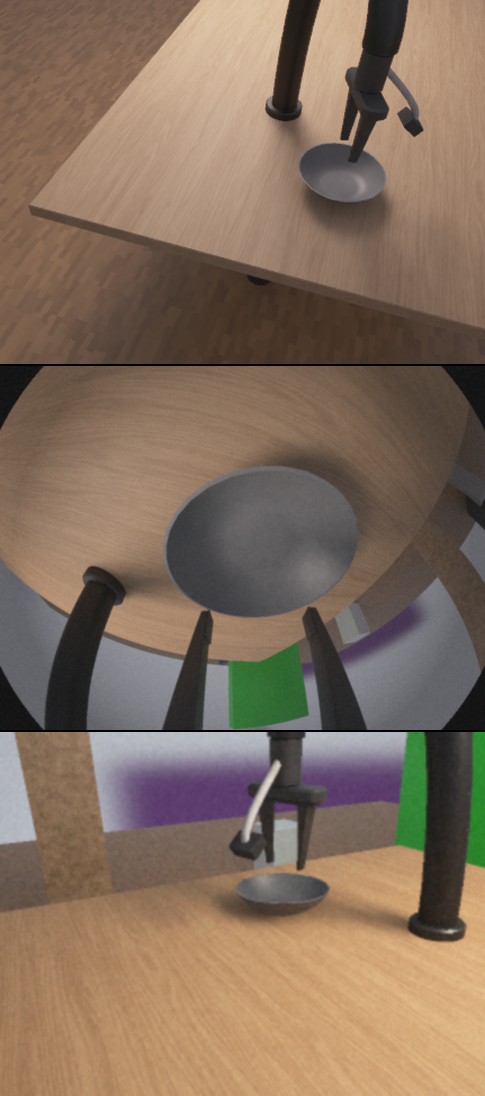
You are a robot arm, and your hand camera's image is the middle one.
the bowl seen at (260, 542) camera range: 17.5cm.
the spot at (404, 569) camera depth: 138.6cm.
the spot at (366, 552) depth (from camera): 19.7cm.
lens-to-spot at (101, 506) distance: 13.9cm.
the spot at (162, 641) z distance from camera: 41.1cm.
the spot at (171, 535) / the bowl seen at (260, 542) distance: 9.2cm.
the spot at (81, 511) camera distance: 13.7cm.
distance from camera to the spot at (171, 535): 12.1cm.
